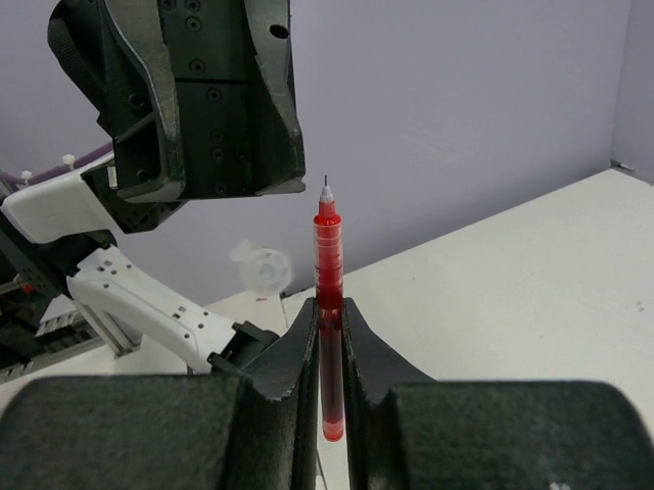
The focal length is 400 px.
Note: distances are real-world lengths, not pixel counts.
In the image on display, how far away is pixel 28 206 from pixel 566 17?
0.819 meters

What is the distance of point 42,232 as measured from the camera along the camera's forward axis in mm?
403

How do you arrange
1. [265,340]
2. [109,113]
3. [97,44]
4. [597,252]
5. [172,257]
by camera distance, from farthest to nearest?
[172,257], [597,252], [265,340], [97,44], [109,113]

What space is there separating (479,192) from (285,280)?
420 millimetres

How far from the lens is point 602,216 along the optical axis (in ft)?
2.248

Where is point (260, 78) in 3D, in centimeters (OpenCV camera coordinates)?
(-2.6, -6.0, 13.8)

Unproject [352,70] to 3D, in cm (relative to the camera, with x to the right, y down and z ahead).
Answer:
(2.6, -28.0, 62.0)

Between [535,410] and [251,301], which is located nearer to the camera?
[535,410]

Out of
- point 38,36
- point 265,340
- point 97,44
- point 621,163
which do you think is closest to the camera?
point 97,44

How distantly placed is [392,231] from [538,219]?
0.264 meters

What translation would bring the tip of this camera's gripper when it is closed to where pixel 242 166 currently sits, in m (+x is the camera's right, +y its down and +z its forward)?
(-0.038, -0.054, 0.024)

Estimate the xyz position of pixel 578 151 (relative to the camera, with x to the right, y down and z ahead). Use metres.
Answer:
(0.497, -0.203, 0.810)

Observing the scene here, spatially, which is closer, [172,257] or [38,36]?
[38,36]

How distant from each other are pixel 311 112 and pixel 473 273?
37.0cm

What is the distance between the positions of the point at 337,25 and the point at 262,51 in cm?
50.7

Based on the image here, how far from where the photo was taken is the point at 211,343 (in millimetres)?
443

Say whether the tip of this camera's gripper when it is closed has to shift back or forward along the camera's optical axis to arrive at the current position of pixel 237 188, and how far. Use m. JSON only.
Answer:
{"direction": "forward", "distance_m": 0.026}

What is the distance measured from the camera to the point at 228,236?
0.705 m

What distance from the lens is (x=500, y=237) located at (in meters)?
0.717

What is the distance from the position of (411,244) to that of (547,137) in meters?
0.333

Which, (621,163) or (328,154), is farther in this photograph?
(621,163)

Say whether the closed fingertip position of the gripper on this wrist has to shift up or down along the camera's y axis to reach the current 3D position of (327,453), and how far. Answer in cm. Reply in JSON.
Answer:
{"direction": "down", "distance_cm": 22.6}

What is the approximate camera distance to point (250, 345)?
0.452 metres

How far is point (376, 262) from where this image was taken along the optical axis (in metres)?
0.759

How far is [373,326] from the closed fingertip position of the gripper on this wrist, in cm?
49.3

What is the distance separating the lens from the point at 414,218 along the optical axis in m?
0.787

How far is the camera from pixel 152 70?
0.404ft
